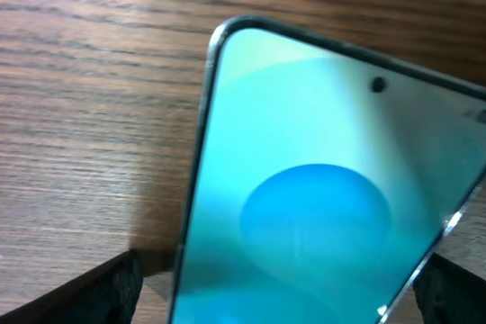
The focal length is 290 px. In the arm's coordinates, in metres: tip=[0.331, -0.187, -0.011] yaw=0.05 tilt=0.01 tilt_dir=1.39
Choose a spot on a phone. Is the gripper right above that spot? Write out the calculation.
Phone: pixel (354, 142)
Spot straight below the gripper: (278, 266)
Error right in the picture ≈ 0.018 m
Error up in the picture ≈ 0.045 m
Picture right, in the arm's axes = (cos(yaw), sin(yaw)) = (cos(0.05), sin(0.05)) = (0.999, 0.050)
Picture up, in the arm's axes = (-sin(yaw), cos(yaw)) = (-0.050, 0.999)
Move = error right · picture right + error up · picture up = 0.018 · (0.999, 0.050) + 0.045 · (-0.050, 0.999) = (0.016, 0.046) m
Goal = tip + move = (0.331, -0.187) + (0.016, 0.046) = (0.347, -0.141) m
Length of the move = √(0.016² + 0.046²) = 0.049 m
Lined up (within 0.02 m)? 0.049 ≥ 0.02, so no
